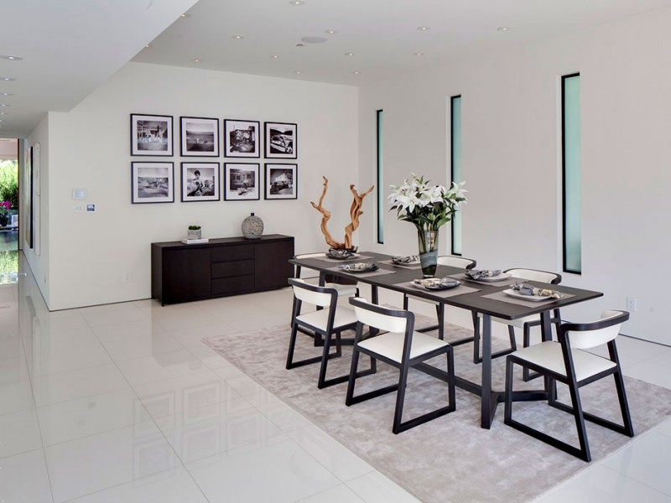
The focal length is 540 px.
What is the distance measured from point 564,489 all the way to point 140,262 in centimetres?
595

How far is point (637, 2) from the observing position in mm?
4805

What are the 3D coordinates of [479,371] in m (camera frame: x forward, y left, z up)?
(4.40, -1.18, -0.99)

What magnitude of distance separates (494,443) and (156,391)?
7.98 ft

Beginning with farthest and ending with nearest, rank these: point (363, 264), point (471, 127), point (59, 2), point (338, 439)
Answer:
point (471, 127) > point (363, 264) > point (338, 439) > point (59, 2)

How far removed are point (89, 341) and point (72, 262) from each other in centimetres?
182

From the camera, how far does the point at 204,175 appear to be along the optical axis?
7512 mm

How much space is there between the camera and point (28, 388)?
13.4 ft

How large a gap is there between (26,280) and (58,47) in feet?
21.5

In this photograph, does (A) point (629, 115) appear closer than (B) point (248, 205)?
Yes

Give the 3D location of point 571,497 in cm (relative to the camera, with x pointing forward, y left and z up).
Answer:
(263, -116, -121)

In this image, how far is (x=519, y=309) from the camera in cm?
327

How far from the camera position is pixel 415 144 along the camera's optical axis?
25.6 ft

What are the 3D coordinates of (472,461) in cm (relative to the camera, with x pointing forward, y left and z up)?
(297, -76, -116)

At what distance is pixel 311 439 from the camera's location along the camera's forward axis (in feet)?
10.7

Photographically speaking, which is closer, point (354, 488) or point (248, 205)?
point (354, 488)

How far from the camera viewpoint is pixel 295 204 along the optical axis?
27.8 ft

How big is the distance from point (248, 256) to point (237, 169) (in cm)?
132

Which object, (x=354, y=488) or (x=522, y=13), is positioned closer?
(x=354, y=488)

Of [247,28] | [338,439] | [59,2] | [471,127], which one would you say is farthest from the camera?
[471,127]

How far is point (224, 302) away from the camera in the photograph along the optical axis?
710 centimetres

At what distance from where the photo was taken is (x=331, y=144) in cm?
875

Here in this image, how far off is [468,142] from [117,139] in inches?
177
